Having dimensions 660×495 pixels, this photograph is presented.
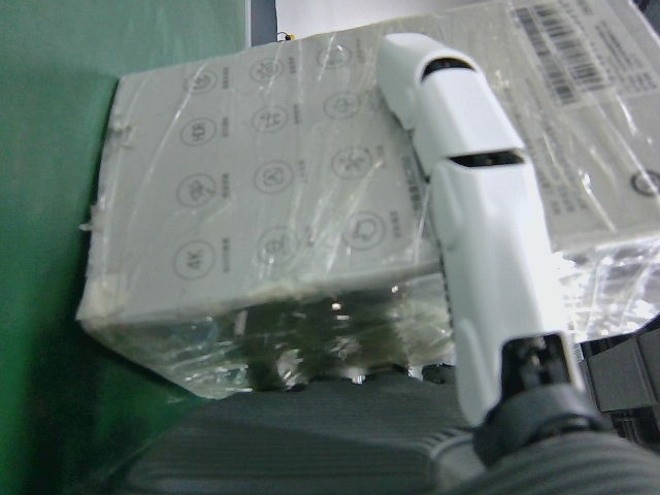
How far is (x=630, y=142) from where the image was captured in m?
0.099

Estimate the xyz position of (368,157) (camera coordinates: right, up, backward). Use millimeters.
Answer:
(8, 20, -104)

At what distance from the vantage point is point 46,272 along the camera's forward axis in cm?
10.3

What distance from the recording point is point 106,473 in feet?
0.380

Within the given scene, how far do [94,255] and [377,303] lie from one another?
0.198ft

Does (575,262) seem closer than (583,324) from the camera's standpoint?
Yes

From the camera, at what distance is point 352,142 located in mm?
107

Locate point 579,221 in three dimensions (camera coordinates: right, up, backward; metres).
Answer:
(0.047, 0.006, -0.091)

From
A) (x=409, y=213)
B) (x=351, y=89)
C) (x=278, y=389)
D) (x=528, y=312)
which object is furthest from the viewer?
(x=278, y=389)

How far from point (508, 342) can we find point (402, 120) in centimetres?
5.1

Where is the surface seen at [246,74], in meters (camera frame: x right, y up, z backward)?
(-0.022, 0.047, -0.127)

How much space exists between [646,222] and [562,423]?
0.045 metres

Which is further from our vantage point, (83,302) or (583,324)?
(583,324)

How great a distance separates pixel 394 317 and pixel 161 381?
0.082 meters

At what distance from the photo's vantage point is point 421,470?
0.252 feet

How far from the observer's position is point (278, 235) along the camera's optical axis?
3.79 inches

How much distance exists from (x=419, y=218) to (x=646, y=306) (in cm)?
6.8

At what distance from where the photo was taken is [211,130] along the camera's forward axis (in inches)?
4.58

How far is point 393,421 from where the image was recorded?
0.090 m

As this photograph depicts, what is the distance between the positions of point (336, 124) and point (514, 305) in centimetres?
5.9

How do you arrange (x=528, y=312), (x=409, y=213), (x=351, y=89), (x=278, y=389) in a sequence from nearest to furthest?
(x=528, y=312)
(x=409, y=213)
(x=351, y=89)
(x=278, y=389)

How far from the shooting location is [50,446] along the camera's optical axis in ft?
0.339

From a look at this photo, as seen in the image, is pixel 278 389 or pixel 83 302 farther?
pixel 278 389
